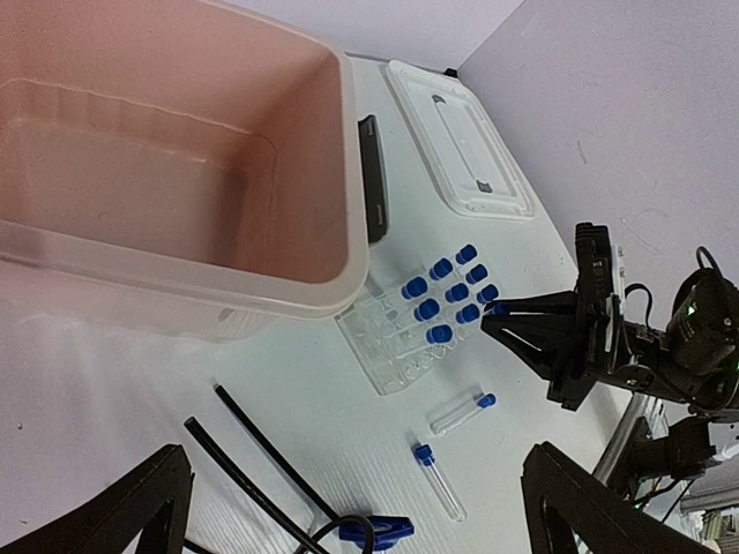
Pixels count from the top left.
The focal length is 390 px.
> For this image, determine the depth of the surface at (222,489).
Maybe 22.5 cm.
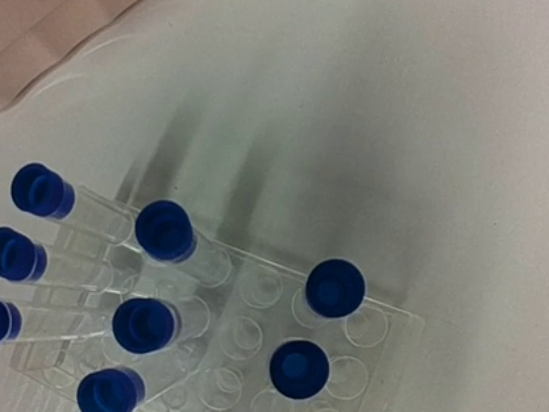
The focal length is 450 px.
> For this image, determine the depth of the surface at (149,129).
Maybe 20.0 cm.
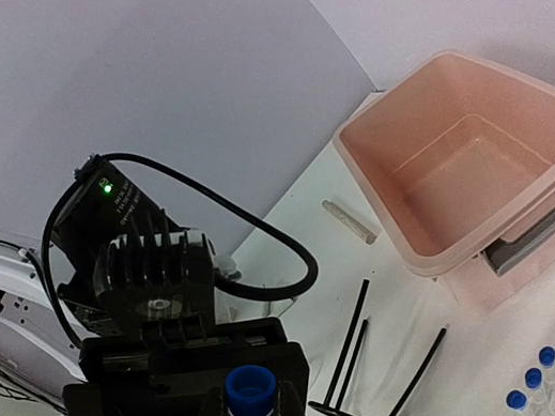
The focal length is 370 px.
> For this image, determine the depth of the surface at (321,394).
Maybe 40.0 cm.
